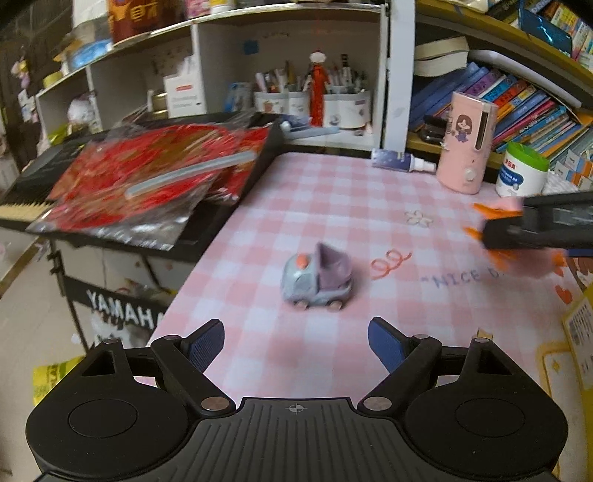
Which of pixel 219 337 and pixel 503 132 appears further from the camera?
pixel 503 132

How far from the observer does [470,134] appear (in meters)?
0.336

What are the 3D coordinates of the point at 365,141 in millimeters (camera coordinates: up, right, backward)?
(252, 148, -561)

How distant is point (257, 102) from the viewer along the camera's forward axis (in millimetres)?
634

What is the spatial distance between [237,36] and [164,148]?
0.450 m

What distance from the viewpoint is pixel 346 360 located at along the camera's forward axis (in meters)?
0.204

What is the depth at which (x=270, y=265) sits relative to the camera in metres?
0.285

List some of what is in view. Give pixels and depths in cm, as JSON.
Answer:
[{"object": "small grey-and-lilac toy truck", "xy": [318, 278], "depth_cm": 22.5}]

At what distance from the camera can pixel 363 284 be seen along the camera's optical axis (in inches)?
10.36

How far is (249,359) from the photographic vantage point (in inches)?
8.15

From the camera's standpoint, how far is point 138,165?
0.379 metres

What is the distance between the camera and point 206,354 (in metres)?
0.112

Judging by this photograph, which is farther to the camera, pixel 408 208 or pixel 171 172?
pixel 408 208

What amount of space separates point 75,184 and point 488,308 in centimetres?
63.6

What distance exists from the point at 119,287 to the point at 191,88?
0.989 m

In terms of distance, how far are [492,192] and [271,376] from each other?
0.482 metres

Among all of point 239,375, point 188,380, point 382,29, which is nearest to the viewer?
point 188,380

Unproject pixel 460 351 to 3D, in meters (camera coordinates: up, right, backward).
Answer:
(-0.035, 0.061, -0.086)
